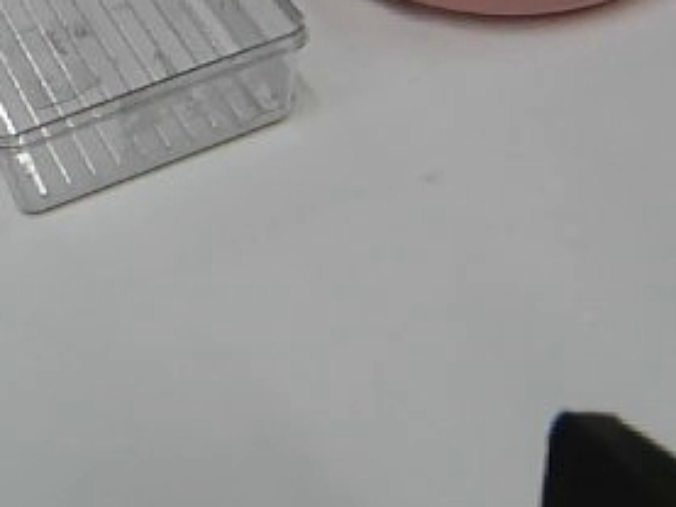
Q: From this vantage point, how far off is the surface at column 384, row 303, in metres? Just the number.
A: 0.45
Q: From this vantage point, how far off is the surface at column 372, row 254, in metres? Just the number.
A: 0.46
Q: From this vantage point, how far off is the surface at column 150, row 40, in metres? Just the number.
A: 0.53
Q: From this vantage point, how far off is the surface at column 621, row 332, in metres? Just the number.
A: 0.44
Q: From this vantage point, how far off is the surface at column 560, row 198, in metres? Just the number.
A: 0.48
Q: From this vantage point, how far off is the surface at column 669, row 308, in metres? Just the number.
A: 0.45
